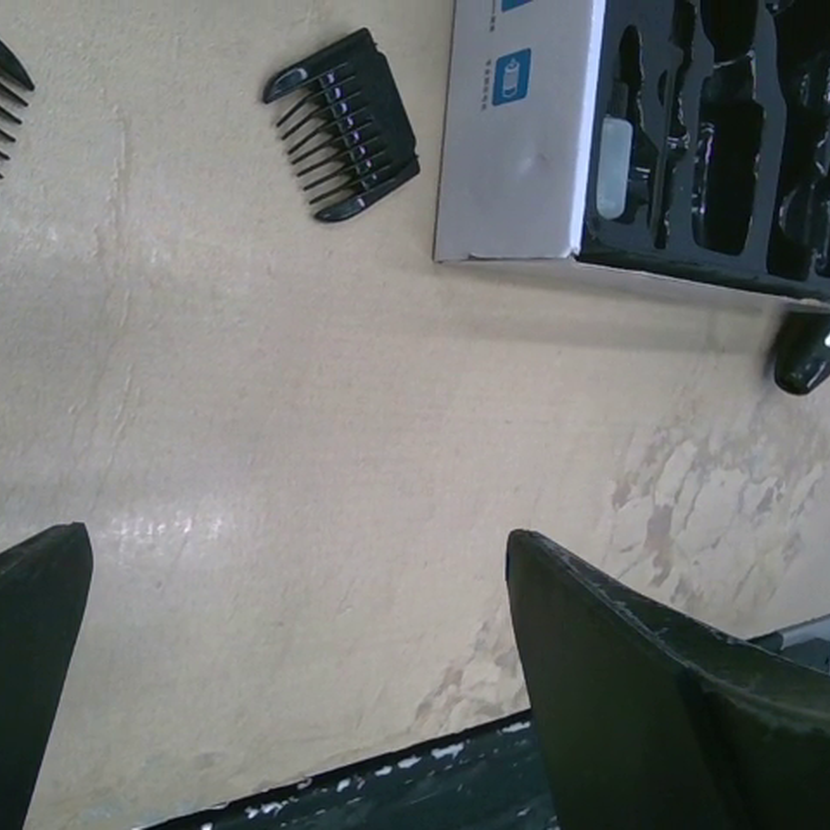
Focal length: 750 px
Given the black moulded tray at 753,85, is the black comb attachment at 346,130 left or right of it in the image? Answer: left
Is the black comb attachment too wide for a parallel gripper with a 3 centimetres stroke? Answer: yes
